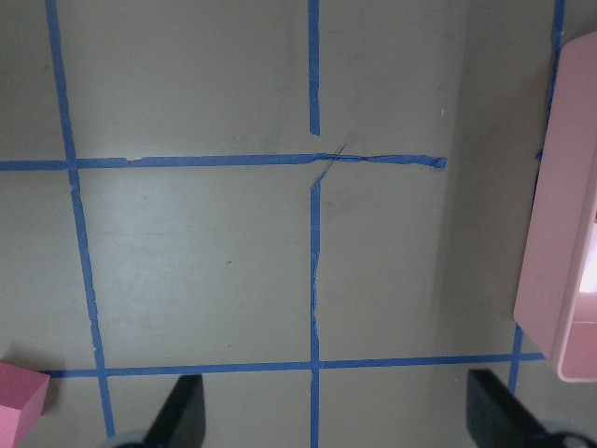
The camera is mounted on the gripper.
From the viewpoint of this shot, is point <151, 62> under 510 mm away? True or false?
true
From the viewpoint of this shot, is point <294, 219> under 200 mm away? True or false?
false
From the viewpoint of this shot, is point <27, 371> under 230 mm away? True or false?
false
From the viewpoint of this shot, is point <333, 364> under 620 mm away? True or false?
true
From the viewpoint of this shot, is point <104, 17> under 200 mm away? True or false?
false
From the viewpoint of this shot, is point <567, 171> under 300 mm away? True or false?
false
